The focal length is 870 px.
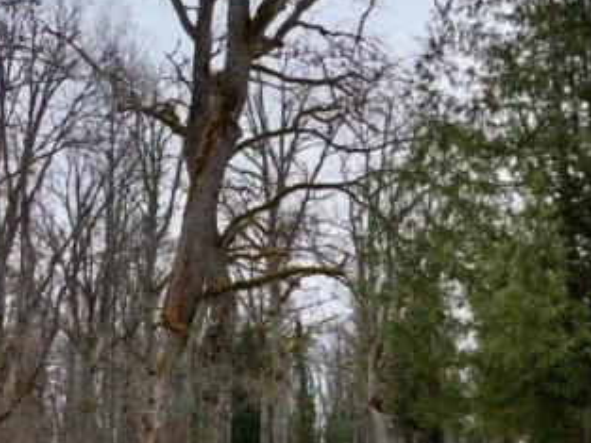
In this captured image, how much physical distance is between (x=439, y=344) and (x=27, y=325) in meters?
18.0

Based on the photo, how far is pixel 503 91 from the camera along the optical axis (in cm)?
1140

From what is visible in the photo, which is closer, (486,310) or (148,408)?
(486,310)

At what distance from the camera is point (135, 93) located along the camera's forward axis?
1258 cm

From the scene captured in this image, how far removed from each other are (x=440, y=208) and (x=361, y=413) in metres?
32.0

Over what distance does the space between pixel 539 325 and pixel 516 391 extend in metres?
1.34

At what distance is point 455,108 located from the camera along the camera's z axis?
1182 centimetres

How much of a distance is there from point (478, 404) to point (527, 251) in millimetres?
2416

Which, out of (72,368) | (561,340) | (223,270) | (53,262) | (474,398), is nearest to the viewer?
(561,340)

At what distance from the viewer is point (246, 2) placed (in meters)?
12.0

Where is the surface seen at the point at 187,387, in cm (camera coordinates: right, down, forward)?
(-131, 203, 1050)

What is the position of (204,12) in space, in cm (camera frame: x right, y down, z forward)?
(-133, -306, 1274)

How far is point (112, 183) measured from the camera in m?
29.4

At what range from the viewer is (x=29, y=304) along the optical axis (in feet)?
81.7

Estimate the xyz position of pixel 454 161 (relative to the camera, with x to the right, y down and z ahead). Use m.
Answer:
(1.99, -0.76, 11.35)

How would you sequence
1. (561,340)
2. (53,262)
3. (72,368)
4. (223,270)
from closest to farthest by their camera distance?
(561,340) < (223,270) < (53,262) < (72,368)

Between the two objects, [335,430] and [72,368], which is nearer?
[72,368]

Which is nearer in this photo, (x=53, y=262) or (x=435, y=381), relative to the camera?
(x=435, y=381)

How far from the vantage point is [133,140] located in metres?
27.5

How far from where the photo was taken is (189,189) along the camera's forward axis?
11610mm

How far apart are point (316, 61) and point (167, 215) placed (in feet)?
49.7

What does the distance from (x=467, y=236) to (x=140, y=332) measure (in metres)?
26.2

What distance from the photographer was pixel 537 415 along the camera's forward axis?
10467mm
